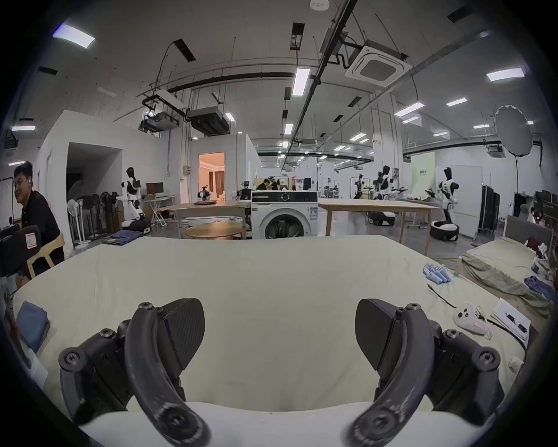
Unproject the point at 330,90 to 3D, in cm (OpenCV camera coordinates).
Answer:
(218.2, -560.0, 530.1)

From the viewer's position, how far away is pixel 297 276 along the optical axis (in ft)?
1.83

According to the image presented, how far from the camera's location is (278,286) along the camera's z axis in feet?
1.62

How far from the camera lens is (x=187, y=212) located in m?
1.45

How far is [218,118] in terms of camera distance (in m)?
4.52

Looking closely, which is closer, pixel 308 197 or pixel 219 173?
pixel 308 197

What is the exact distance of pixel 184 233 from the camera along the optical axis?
5.552ft

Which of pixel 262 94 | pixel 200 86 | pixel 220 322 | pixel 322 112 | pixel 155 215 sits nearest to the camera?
pixel 220 322

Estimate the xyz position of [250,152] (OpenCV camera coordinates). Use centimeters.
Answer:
(-125.1, -312.8, 681.1)

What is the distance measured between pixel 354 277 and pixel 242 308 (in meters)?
0.39

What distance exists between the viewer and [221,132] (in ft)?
18.15

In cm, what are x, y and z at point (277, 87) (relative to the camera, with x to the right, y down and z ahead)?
(-7.8, -563.9, 535.1)

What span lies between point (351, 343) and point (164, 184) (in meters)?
6.82

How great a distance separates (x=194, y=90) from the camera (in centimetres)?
450.6

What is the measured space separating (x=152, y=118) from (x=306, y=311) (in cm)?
636.0

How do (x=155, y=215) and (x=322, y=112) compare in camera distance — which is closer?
(x=155, y=215)

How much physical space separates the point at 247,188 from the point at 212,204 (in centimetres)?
128.3

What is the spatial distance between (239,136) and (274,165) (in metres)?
2.71

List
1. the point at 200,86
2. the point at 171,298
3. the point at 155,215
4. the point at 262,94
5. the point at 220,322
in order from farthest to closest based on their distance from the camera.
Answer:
the point at 262,94
the point at 200,86
the point at 155,215
the point at 171,298
the point at 220,322

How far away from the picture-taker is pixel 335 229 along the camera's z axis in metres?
3.98

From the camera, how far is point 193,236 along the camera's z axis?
1.55 m

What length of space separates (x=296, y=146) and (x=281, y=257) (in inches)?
333.50

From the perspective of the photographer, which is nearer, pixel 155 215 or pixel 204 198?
pixel 204 198
